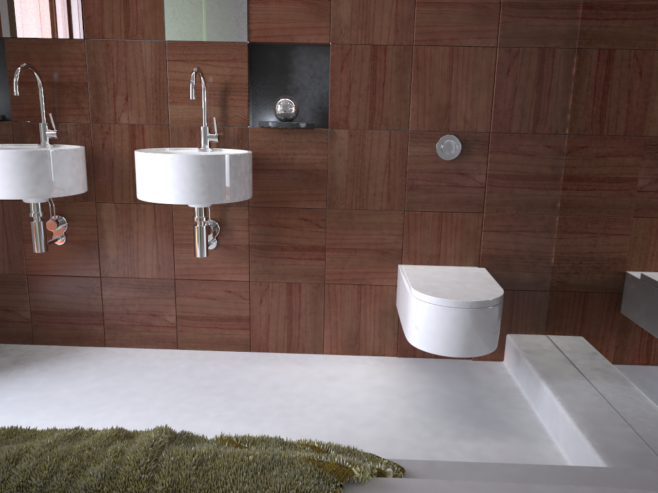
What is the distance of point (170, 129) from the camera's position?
2.26 m

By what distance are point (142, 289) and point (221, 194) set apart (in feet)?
2.38

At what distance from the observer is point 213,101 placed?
7.33 ft

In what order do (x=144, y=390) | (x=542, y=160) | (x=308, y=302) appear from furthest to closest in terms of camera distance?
(x=308, y=302) → (x=542, y=160) → (x=144, y=390)

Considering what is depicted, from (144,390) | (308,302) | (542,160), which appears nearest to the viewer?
(144,390)

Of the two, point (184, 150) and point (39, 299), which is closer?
point (184, 150)

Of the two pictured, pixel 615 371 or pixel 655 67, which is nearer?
pixel 655 67

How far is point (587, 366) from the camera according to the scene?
1970 mm

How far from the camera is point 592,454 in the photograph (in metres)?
1.56

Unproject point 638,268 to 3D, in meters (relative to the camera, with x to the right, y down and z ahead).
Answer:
(0.90, 0.06, 1.65)

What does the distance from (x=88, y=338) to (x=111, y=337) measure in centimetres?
10

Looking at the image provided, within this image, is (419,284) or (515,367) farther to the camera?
(515,367)

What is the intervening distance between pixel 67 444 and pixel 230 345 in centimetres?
161

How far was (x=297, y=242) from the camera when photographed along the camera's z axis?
2348 millimetres

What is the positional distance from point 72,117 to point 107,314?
2.71 feet

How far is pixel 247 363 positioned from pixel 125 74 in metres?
1.25

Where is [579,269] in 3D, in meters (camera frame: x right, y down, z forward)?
(0.91, 0.08, 2.06)

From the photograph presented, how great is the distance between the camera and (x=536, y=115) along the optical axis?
220cm

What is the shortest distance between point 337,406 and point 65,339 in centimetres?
127

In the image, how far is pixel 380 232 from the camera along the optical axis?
2.33 metres

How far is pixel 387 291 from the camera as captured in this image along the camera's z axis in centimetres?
238

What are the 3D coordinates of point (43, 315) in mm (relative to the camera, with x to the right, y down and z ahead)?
(-1229, 297, 2451)

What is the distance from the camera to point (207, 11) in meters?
2.16
